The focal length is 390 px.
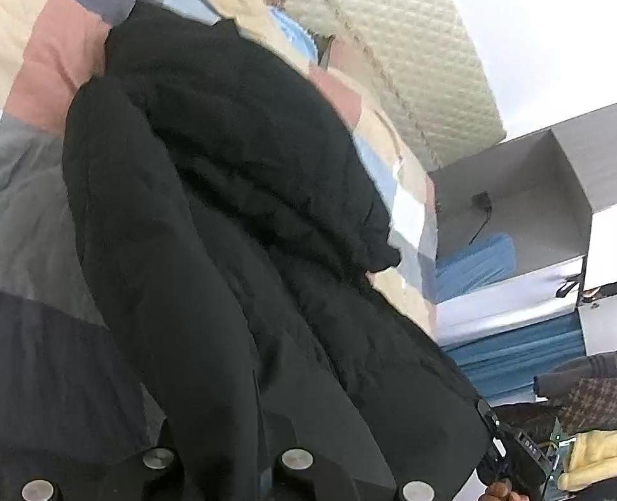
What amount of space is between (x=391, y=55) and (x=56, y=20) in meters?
1.109

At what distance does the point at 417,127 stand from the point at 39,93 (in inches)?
54.46

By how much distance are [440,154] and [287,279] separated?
4.770 feet

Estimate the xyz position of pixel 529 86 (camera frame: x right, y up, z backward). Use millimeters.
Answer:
(975, 695, -1373)

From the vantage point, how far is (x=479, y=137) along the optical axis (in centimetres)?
148.9

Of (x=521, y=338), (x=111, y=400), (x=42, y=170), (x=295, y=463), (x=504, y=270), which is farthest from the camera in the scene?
(x=521, y=338)

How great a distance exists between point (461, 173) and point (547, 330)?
1.194 m

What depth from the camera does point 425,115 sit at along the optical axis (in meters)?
1.394

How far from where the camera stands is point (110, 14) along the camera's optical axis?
0.406 metres

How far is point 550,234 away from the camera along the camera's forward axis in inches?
62.69

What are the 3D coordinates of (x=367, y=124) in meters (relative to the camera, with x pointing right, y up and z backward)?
(0.176, 0.356, -1.067)

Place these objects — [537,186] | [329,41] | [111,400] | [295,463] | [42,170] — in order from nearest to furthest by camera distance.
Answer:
[295,463], [111,400], [42,170], [329,41], [537,186]

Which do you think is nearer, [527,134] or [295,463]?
[295,463]

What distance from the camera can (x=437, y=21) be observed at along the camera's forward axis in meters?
1.085

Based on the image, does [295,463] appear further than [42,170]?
No

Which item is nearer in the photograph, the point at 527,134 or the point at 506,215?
the point at 527,134

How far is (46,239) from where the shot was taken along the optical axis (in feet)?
0.844

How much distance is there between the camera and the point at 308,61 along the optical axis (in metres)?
0.968

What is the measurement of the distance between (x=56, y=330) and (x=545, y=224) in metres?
1.941

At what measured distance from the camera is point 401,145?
1233 mm

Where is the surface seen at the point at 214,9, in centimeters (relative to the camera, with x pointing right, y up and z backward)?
(-16.3, 48.8, -66.2)

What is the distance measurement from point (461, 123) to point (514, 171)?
0.469m

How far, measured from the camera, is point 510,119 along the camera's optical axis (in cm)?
153.0
